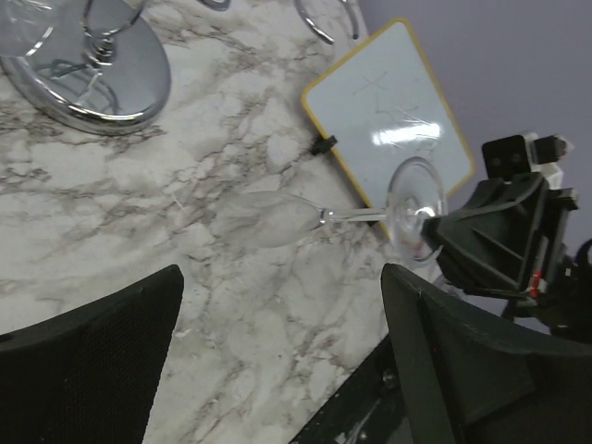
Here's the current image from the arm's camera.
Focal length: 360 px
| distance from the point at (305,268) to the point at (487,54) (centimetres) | 55.9 |
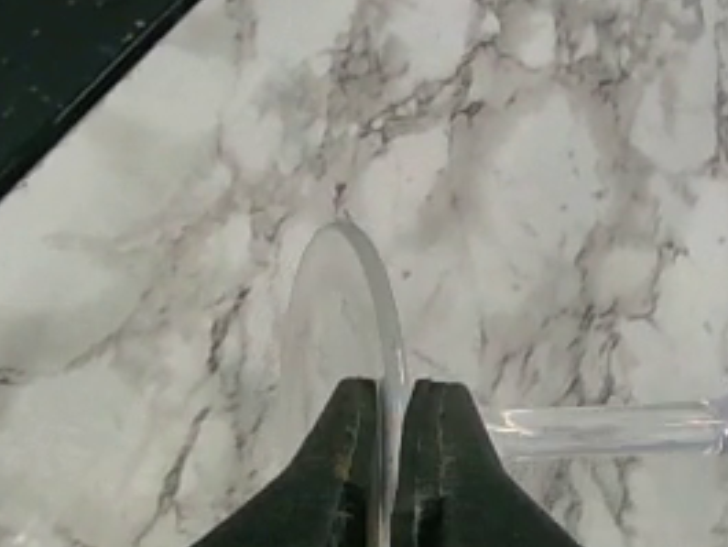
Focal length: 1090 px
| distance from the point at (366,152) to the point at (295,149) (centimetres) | 3.0 |
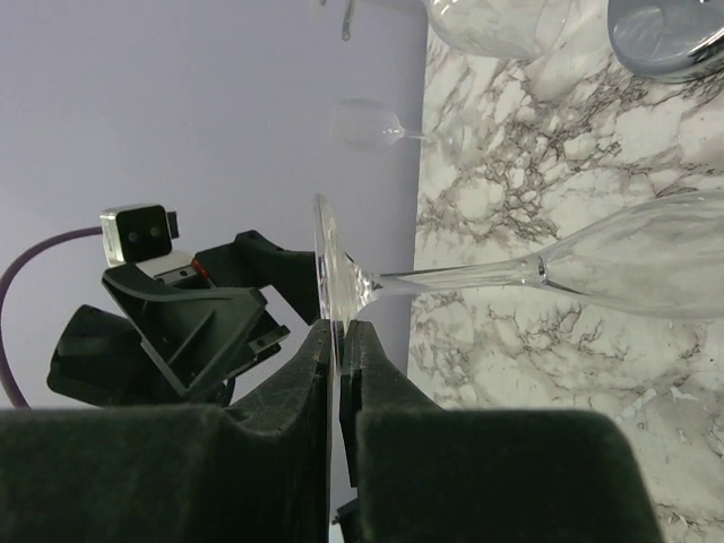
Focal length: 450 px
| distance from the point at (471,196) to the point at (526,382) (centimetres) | 24.8 |
